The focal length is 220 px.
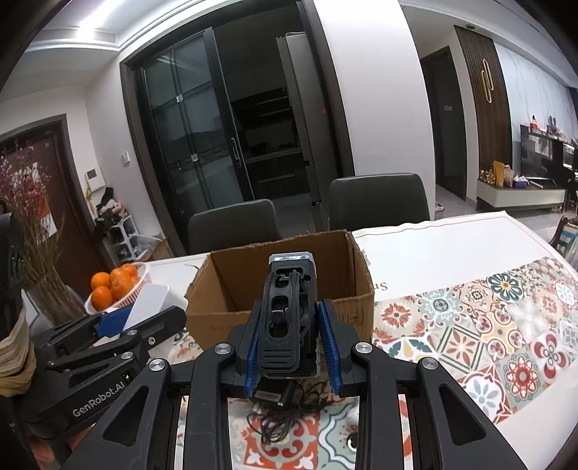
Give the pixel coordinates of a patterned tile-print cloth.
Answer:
[506, 325]

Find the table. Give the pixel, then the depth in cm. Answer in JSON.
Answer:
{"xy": [452, 250], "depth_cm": 45.1}

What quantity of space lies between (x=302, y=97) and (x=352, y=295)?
1.47 m

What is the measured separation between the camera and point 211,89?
46.77 inches

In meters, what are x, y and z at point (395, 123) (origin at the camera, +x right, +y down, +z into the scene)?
(0.644, -0.789, 1.127)

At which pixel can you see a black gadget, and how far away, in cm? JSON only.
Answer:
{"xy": [285, 318], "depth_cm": 9.7}

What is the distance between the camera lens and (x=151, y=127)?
1.31 m

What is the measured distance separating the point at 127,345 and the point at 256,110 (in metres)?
3.52

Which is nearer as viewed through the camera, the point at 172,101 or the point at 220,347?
the point at 220,347

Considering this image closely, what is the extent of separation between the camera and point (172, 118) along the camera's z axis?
4.239ft

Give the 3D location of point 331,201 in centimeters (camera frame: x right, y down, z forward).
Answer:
(14.6, -17.6, 81.1)

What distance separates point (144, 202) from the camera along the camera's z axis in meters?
1.54

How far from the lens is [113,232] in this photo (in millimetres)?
1474

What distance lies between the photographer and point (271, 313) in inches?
3.93

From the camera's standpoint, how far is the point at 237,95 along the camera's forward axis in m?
2.66

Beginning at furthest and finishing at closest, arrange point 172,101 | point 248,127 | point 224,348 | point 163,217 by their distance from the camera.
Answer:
point 248,127, point 163,217, point 172,101, point 224,348

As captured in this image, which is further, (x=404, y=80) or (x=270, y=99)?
(x=270, y=99)

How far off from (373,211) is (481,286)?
19.51 inches

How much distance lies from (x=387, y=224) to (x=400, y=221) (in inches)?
2.00

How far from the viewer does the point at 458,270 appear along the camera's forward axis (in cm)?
38.8
